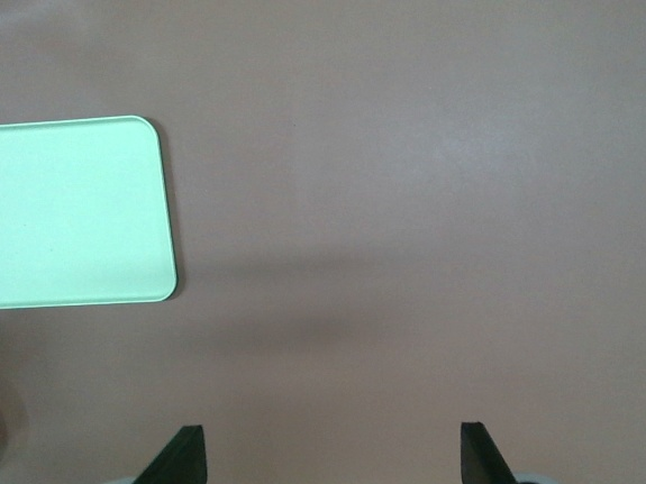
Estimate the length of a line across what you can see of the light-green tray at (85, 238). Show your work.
True size ≈ 26.8 cm
Opposite edges: (80, 120), (88, 303)
Size in the image = √((88 - 80)² + (303 - 120)²) = 183 px
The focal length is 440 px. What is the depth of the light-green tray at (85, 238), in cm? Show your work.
Distance from the camera = focal length × true size / size in the image = 440 × 26.8 / 183 = 64.4 cm
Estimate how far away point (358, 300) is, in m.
0.637
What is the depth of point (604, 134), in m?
0.574
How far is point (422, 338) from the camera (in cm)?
64.1
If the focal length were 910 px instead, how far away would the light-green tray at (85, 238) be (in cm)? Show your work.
Distance from the camera = focal length × true size / size in the image = 910 × 26.8 / 183 = 133.3 cm
